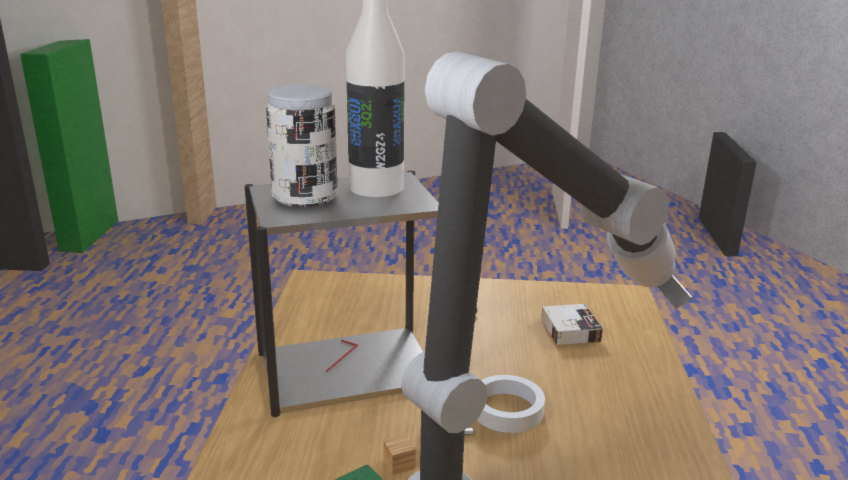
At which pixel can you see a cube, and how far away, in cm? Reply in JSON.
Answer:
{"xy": [399, 454], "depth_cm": 92.8}

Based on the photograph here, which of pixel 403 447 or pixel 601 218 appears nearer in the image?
pixel 601 218

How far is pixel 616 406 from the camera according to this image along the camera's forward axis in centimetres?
107.1

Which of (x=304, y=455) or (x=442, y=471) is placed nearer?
(x=442, y=471)

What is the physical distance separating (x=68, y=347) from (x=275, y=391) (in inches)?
70.81

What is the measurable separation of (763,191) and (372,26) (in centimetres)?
295.3

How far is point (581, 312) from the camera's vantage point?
1.262 meters

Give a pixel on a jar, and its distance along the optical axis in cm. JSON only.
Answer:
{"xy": [302, 145], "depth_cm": 95.6}

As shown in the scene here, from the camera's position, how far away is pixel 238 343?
8.414 ft

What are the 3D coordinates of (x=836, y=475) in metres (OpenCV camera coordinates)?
(1.088, 0.621, 2.019)

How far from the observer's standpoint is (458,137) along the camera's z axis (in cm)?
69.2

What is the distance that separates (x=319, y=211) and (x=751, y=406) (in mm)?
1799

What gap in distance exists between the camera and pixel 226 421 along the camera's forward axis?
3.367 ft

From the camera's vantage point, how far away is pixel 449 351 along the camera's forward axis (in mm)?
768

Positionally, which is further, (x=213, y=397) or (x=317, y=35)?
(x=317, y=35)

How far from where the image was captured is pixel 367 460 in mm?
960

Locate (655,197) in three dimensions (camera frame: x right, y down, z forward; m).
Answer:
(0.238, -0.044, 0.788)

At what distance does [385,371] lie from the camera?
1.123 metres

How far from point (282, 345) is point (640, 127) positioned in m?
3.310
